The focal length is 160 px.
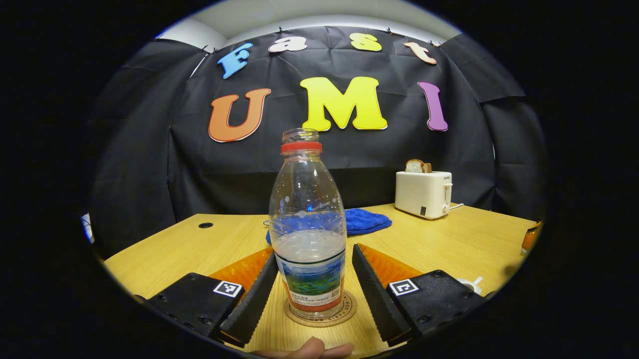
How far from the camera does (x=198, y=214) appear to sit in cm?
48.8

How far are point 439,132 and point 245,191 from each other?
845 millimetres

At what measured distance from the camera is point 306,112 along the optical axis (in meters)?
0.515

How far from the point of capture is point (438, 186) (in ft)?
1.133

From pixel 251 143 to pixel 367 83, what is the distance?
20.91 inches

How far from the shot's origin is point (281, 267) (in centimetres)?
10.7

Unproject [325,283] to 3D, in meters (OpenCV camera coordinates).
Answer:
(0.005, 0.091, 0.102)

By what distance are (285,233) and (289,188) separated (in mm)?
35

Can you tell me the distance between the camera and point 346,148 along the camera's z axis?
0.518m

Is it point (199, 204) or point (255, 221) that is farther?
point (199, 204)

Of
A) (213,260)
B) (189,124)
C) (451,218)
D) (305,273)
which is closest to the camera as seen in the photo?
(305,273)

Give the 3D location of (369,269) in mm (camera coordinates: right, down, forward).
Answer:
(37, 73, 97)

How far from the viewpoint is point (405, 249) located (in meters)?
0.241

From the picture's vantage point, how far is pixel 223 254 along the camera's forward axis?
0.240 m

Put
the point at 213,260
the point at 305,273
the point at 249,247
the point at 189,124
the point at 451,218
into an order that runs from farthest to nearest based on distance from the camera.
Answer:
the point at 189,124 → the point at 451,218 → the point at 249,247 → the point at 213,260 → the point at 305,273

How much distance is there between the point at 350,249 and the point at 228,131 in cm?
60.0

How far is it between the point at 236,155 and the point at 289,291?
1.754 feet

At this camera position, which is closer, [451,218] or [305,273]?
[305,273]

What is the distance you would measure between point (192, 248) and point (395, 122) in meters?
0.766

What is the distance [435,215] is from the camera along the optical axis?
0.350 meters

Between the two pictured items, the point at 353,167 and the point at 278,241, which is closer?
the point at 278,241

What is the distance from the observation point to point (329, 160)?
1.691 feet

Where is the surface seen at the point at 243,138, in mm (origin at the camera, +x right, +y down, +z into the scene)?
(-274, -183, 515)
